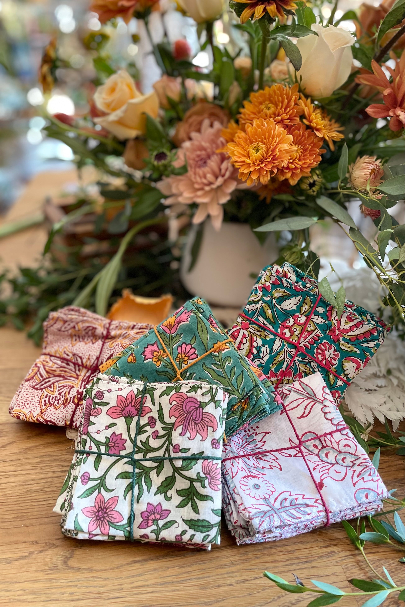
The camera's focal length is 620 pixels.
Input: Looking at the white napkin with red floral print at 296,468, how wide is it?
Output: 11.8 centimetres.
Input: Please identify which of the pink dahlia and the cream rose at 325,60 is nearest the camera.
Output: The cream rose.
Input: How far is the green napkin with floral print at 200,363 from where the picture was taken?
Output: 49.3 centimetres.
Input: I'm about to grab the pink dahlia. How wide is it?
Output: 10.0 centimetres.
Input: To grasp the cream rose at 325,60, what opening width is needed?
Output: 6.2 centimetres.
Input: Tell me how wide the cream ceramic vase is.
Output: 11.3 centimetres.
